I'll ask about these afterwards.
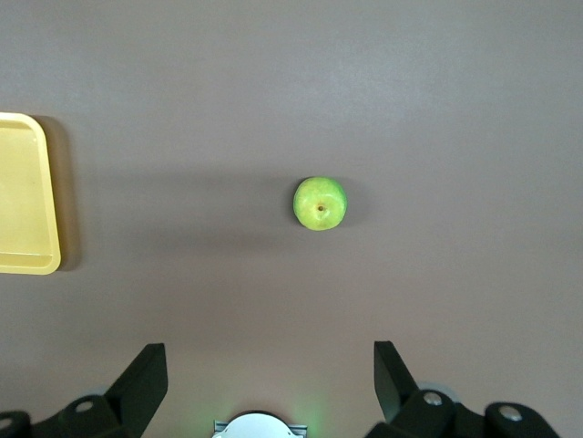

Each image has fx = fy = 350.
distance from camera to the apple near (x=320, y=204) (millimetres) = 517
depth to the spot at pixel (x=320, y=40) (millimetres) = 515
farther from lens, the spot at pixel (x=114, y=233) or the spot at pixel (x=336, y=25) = spot at pixel (x=114, y=233)
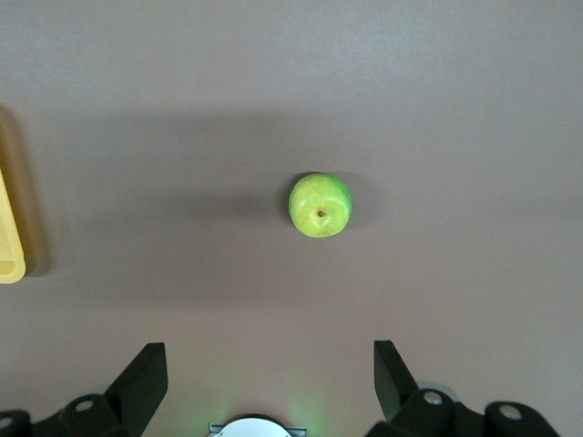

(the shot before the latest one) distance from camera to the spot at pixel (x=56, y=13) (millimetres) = 518
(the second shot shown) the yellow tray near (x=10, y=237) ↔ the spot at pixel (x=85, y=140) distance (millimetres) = 181
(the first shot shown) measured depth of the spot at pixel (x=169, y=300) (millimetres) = 638
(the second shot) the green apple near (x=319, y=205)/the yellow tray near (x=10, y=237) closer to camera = green apple
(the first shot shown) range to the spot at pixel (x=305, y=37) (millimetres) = 514
